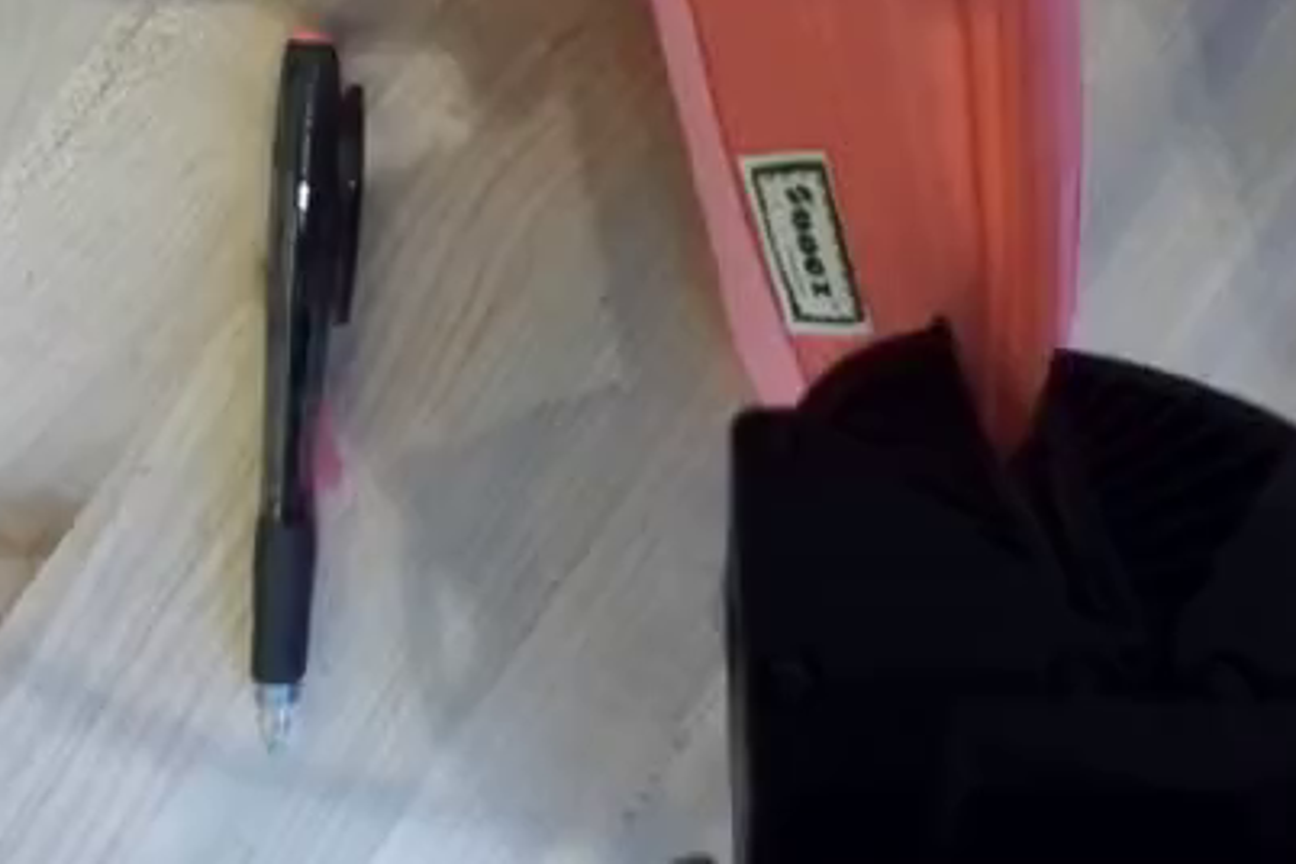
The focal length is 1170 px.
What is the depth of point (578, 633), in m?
0.263
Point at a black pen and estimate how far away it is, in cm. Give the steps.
Position in the image: (304, 385)
Opposite edges: (292, 708), (323, 38)
Apparent span = sqrt((323 - 292)^2 + (708 - 38)^2) = 671 px
Actual span ≈ 13.6 cm
Depth = focal length * actual span / apparent span = 1170 * 13.6 / 671 = 23.7 cm
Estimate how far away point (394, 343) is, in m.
0.242
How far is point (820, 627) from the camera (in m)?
0.111
